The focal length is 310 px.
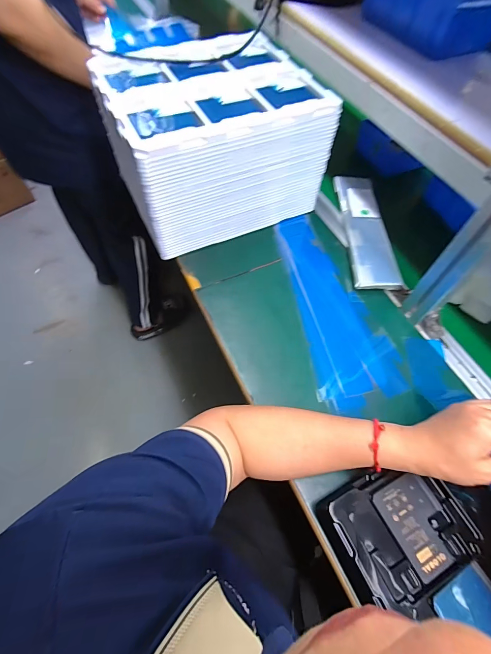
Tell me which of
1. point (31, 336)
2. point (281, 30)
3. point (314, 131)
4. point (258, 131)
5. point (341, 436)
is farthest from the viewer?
point (31, 336)

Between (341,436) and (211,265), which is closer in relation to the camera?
(341,436)

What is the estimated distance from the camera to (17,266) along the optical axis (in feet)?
4.634

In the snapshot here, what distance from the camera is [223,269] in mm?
562

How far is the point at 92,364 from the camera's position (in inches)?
50.32

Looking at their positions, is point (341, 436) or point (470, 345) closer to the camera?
point (341, 436)

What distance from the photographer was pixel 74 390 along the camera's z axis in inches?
48.77

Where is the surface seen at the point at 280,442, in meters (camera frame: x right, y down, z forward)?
(0.040, 0.132, 0.358)

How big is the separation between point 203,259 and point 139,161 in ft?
0.640

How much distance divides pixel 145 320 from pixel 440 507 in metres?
1.073

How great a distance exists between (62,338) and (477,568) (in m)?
1.389

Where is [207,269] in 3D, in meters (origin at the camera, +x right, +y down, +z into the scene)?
(-0.068, -0.102, 0.557)

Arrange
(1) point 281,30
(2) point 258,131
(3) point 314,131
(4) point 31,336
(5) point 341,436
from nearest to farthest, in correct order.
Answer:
(5) point 341,436 → (2) point 258,131 → (3) point 314,131 → (1) point 281,30 → (4) point 31,336

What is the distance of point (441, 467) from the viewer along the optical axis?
12.02 inches

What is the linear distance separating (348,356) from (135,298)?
84.6 centimetres

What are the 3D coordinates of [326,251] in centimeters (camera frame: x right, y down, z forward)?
(15.1, -14.2, 58.9)

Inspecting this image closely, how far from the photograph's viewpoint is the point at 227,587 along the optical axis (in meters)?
0.235

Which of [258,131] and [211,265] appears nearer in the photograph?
[258,131]

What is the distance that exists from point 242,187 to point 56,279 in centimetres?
121.5

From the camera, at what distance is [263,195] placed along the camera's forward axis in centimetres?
55.6

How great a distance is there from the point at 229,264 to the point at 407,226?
45.5 centimetres

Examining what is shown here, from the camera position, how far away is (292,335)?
0.505 m

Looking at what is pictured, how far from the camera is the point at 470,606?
31.3cm
